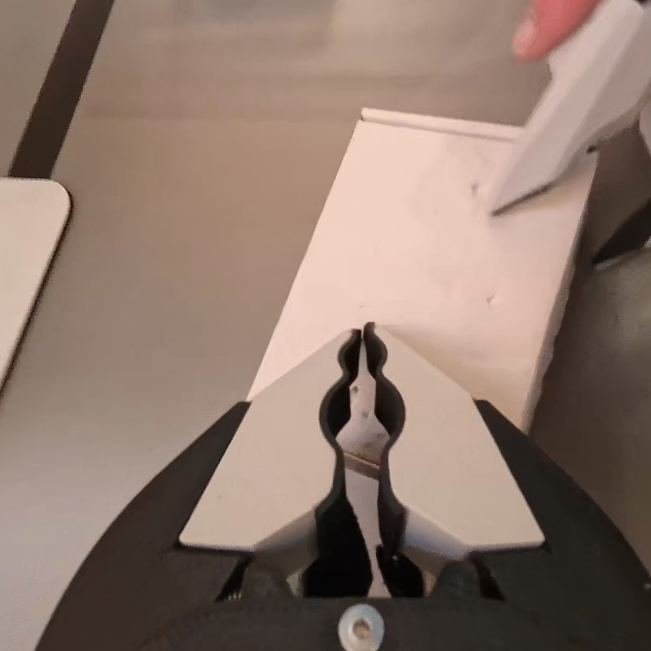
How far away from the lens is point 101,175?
31.8 cm

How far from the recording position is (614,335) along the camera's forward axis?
0.167m

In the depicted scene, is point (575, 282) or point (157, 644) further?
point (575, 282)

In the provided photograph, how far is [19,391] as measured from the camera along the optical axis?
0.272m

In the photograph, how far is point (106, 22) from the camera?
38.0cm

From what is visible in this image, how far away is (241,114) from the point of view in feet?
0.962

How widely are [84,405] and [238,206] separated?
0.162 metres

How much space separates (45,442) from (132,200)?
175mm

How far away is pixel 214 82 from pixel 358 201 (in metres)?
0.209

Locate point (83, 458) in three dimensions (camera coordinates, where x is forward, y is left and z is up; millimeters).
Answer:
(238, 145, -83)

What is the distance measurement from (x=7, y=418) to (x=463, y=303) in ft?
0.983

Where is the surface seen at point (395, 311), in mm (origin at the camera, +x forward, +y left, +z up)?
(150, -30, 5)

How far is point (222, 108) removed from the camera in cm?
30.1

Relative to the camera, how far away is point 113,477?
22.7 centimetres

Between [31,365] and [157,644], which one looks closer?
[157,644]

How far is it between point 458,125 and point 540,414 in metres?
0.137

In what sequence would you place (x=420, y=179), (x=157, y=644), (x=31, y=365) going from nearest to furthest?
(x=157, y=644) → (x=420, y=179) → (x=31, y=365)

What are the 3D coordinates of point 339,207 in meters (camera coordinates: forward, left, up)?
(0.175, -0.008, 0.051)

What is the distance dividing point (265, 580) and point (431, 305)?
0.116 meters

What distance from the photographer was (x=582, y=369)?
166 mm

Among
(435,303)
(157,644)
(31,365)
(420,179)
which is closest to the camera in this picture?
(157,644)

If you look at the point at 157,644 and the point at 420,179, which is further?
the point at 420,179

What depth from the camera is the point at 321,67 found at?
0.284m
